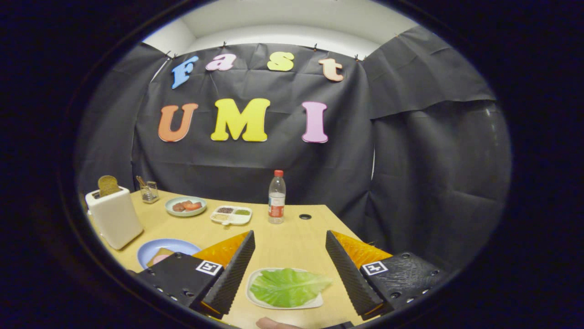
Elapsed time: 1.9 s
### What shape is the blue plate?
round

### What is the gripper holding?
nothing

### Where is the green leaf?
The green leaf is on a white plate on the table.

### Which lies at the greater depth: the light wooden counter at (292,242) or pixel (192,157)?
pixel (192,157)

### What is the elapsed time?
1.9 s

